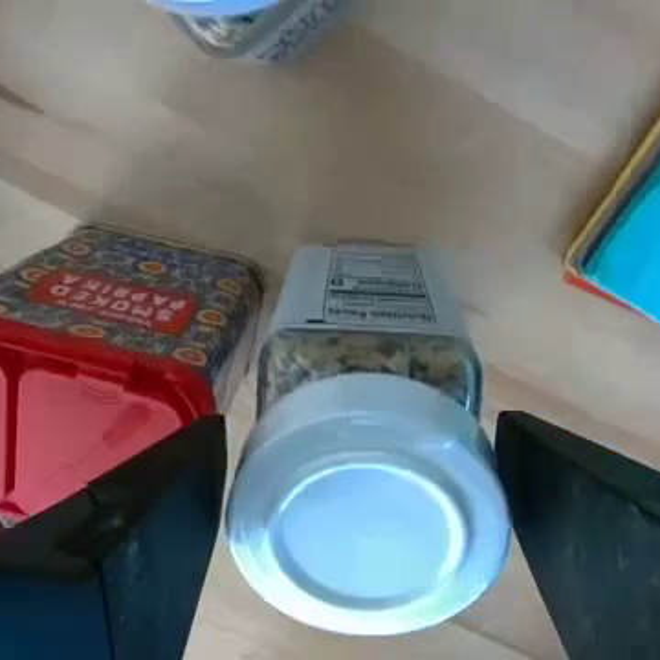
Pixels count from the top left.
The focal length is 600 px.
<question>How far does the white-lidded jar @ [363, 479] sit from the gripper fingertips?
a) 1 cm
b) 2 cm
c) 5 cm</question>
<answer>b</answer>
